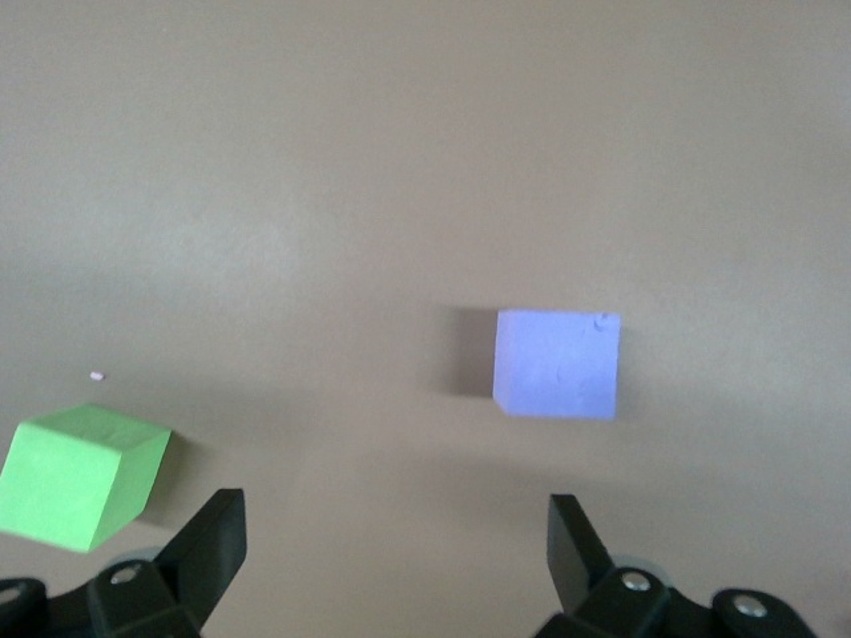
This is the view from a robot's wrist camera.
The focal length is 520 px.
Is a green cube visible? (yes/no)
yes

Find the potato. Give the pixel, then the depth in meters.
There isn't a potato in this view.

